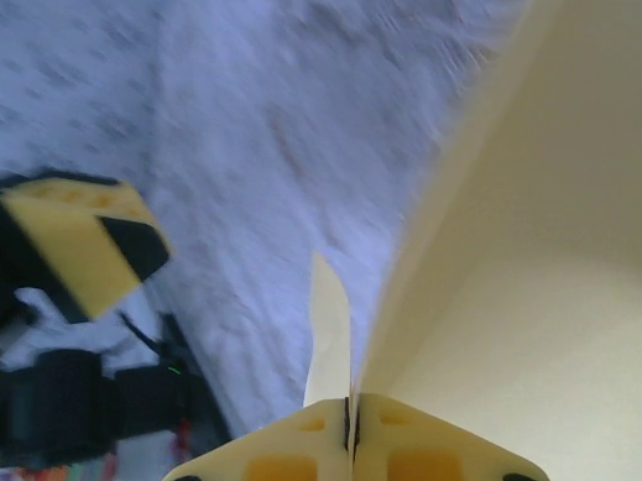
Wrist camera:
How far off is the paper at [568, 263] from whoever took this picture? 13.3cm, roughly.
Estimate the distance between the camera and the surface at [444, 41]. Its depth is about 17.6cm.
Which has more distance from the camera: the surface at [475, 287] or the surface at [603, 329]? The surface at [475, 287], I'd say.
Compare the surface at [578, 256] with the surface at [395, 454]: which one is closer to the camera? The closer one is the surface at [395, 454].
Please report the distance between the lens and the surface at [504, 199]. The camera is 15.1cm from the surface at [504, 199].
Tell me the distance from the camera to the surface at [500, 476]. It's about 6.0cm away.
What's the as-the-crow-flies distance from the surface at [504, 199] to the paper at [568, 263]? About 2.9cm apart.
